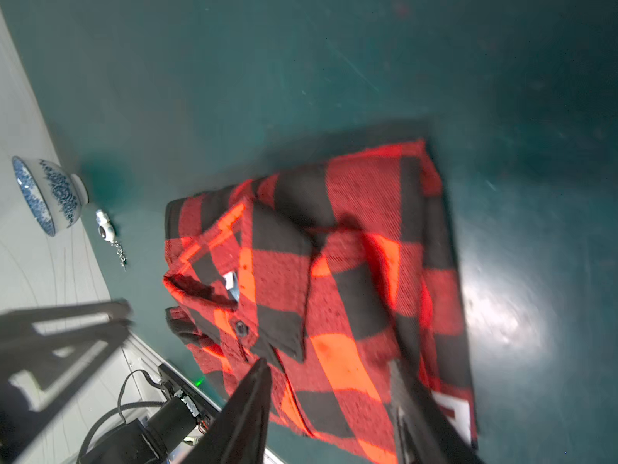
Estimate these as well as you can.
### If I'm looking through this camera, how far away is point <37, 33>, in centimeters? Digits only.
36.7

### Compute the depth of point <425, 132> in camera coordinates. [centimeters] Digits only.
12.9

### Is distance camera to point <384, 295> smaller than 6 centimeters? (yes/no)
no

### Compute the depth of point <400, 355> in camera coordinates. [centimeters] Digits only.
14.0

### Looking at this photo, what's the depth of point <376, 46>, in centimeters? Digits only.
12.9

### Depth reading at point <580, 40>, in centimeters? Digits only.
8.9

